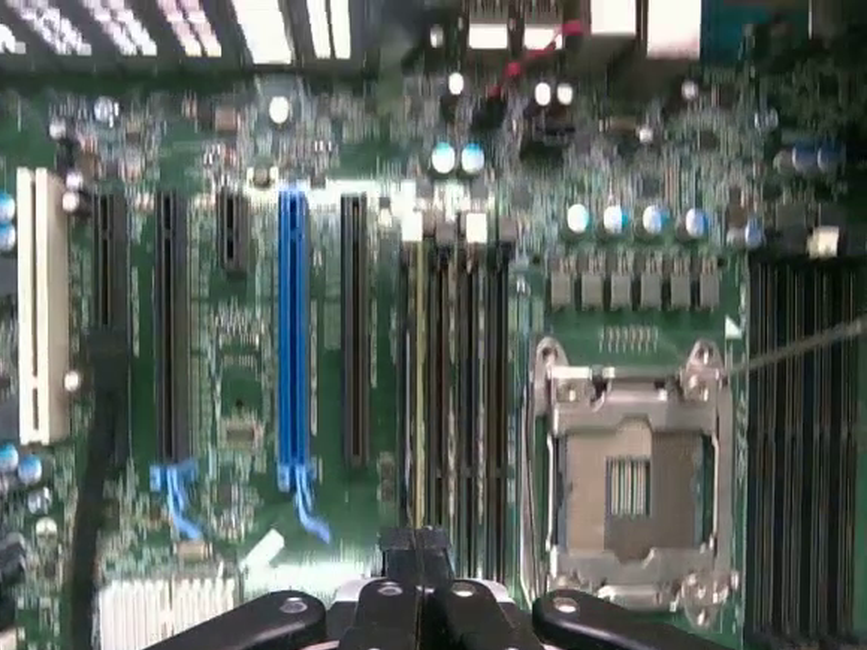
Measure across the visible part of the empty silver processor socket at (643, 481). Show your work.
True size ≈ 6.8 cm
Edge pixels: (547, 484), (731, 480)
Size in pixels = √((731 - 547)² + (484 - 480)²) = 184 px
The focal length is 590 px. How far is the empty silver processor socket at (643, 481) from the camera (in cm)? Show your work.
Distance = focal length × true size / size in pixels = 590 × 6.8 / 184 = 21.8 cm
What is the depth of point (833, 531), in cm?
20.9
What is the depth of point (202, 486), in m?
0.204
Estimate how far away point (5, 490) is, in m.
0.199
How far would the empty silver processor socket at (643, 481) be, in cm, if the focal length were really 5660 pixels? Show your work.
Distance = focal length × true size / size in pixels = 5660 × 6.8 / 184 = 209.2 cm
